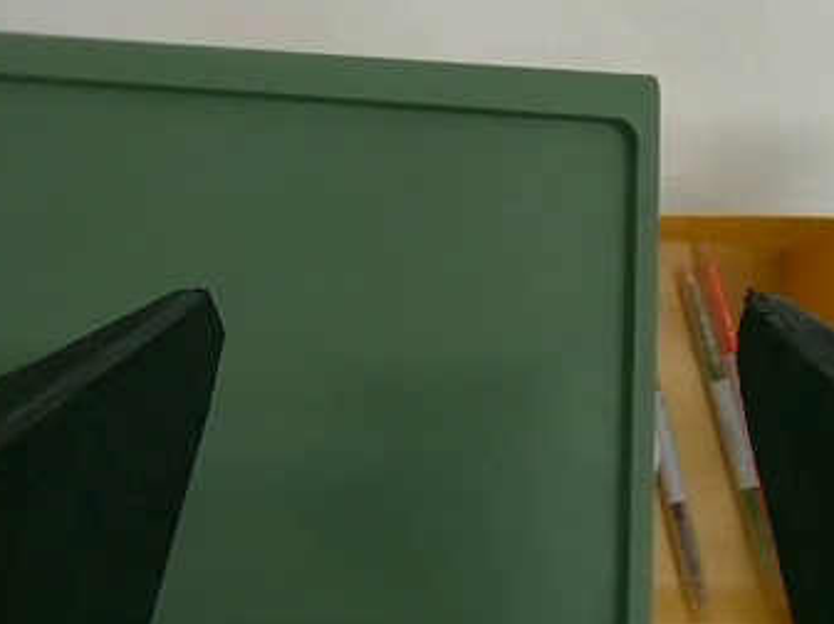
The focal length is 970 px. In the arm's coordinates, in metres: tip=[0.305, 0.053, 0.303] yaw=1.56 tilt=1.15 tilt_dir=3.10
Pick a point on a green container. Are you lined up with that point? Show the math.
Green container: at (407, 595)
Spot straight below the gripper: (458, 364)
Error right in the image ≈ -0.011 m
Error up in the image ≈ -0.050 m
Image right, in the arm's axes = (cos(yaw), sin(yaw)) = (cos(1.56), sin(1.56)) = (0.011, 1.000)
Image up, in the arm's axes = (-sin(yaw), cos(yaw)) = (-1.000, 0.011)
Move = error right * image right + error up * image up = -0.011 * (0.011, 1.000) + (-0.050) * (-1.000, 0.011) = (0.050, -0.012) m
New position = tip + move = (0.305, 0.053) + (0.050, -0.012) = (0.355, 0.041) m
Length of the move = sqrt(0.050^2 + (-0.012)^2) = 0.051 m
Lined up (within 0.02 m)? 0.051 >= 0.02, so no
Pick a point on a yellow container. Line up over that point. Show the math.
Yellow container: at (803, 261)
Spot straight below the gripper: (458, 364)
Error right in the image ≈ 0.161 m
Error up in the image ≈ 0.067 m
Image right, in the arm's axes = (cos(yaw), sin(yaw)) = (cos(1.56), sin(1.56)) = (0.011, 1.000)
Image up, in the arm's axes = (-sin(yaw), cos(yaw)) = (-1.000, 0.011)
Move = error right * image right + error up * image up = 0.161 * (0.011, 1.000) + 0.067 * (-1.000, 0.011) = (-0.065, 0.162) m
New position = tip + move = (0.305, 0.053) + (-0.065, 0.162) = (0.240, 0.215) m
Length of the move = sqrt((-0.065)^2 + 0.162^2) = 0.175 m
Lined up before moving (within 0.02 m)? 0.175 >= 0.02, so no
